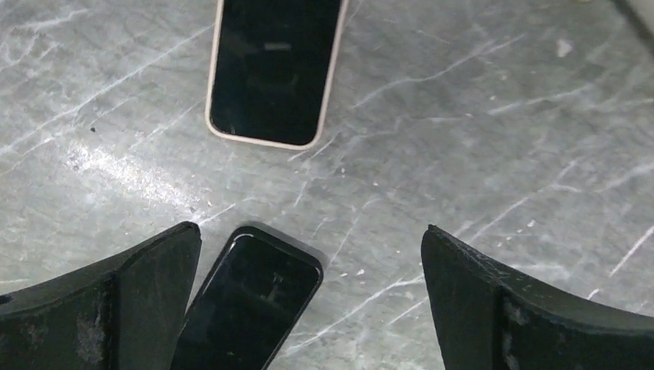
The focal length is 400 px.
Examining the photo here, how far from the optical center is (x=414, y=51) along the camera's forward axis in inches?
10.60

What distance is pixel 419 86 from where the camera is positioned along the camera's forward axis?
27.7 cm

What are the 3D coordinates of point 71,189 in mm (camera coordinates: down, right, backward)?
(3, -170, -262)

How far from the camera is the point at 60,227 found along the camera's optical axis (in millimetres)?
268

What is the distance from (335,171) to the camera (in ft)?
0.94

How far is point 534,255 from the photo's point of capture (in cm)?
33.1

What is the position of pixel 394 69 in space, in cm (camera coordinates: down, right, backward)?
(-7.9, 4.6, -27.1)

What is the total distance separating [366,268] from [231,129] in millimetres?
147

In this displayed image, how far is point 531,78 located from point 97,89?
0.30m

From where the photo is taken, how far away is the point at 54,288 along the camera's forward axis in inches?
3.38

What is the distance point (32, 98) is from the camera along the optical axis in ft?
0.80

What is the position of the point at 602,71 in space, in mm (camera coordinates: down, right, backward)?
(-85, 205, -294)

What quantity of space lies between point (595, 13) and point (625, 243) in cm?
19.6

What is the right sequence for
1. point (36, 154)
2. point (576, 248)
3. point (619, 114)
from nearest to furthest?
1. point (36, 154)
2. point (619, 114)
3. point (576, 248)

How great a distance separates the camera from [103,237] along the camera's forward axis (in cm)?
27.4

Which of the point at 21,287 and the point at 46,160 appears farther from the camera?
the point at 21,287

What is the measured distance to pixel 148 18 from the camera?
24.0 centimetres

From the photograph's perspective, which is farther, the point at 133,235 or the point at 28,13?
the point at 133,235

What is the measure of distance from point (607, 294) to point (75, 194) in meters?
0.44

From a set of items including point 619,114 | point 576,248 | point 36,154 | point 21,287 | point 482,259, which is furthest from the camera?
point 576,248

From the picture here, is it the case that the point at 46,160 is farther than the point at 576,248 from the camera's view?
No

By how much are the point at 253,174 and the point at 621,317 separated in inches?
9.29

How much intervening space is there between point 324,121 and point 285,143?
33mm
